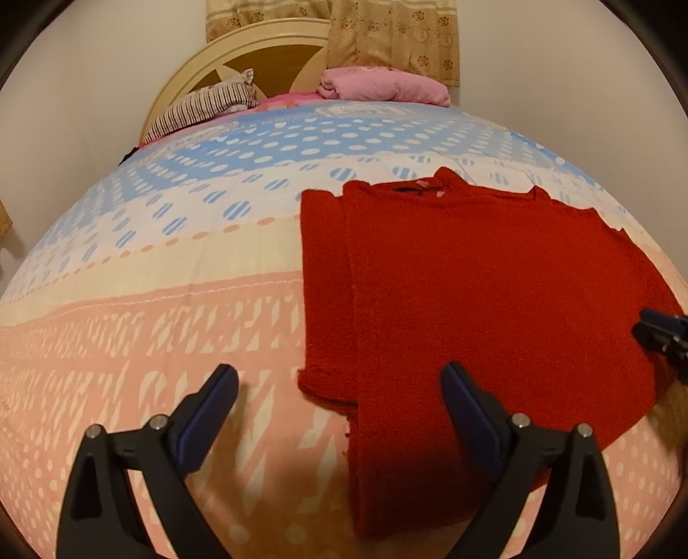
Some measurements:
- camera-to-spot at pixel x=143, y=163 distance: 56.7 cm
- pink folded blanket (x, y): x=387, y=84
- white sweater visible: no
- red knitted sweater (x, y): x=473, y=293
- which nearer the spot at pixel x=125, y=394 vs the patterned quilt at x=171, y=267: the spot at pixel x=125, y=394
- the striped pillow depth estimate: 103.1 cm
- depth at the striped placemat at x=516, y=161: no striped placemat in this image
